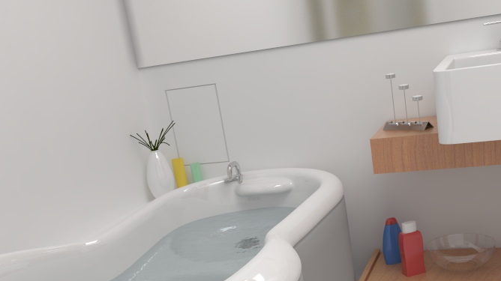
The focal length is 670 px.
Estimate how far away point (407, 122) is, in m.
2.286
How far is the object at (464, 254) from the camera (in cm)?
245.4
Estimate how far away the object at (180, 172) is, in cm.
291.4
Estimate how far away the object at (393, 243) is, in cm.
259.0
